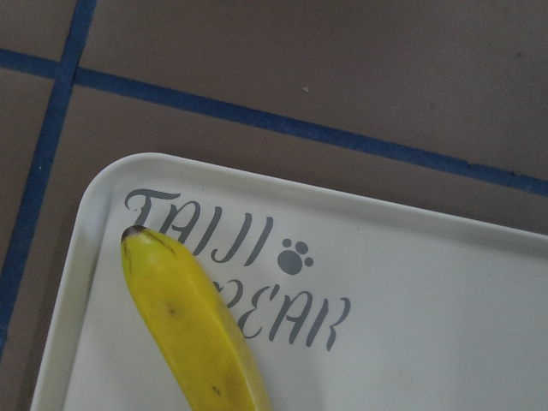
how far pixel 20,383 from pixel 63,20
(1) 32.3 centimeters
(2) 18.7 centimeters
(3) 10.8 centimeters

(2)

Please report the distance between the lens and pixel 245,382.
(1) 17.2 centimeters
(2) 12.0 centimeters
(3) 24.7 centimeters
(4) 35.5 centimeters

(1)

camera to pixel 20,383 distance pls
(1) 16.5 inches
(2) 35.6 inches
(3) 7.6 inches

(3)

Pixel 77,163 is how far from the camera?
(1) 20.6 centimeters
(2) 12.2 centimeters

(1)

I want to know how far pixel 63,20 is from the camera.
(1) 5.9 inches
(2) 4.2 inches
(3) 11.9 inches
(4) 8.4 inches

(4)

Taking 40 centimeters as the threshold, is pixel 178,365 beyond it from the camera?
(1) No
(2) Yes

(1)

